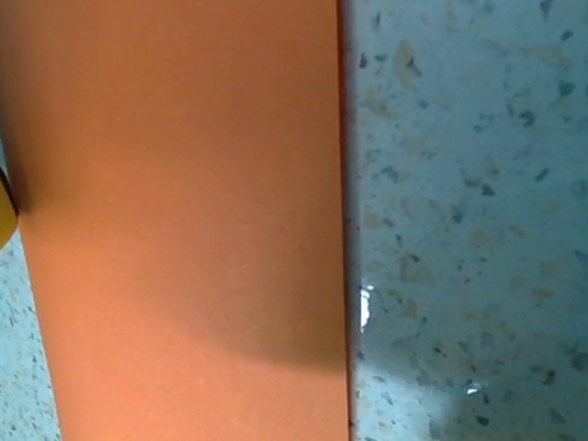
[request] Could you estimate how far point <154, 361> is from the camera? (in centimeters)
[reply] 13.7
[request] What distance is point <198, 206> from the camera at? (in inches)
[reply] 4.5
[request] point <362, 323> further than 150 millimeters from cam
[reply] No.
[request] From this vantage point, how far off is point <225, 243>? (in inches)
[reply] 4.4
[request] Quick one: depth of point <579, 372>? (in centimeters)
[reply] 7.8
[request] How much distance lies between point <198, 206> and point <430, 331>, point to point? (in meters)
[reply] 0.050
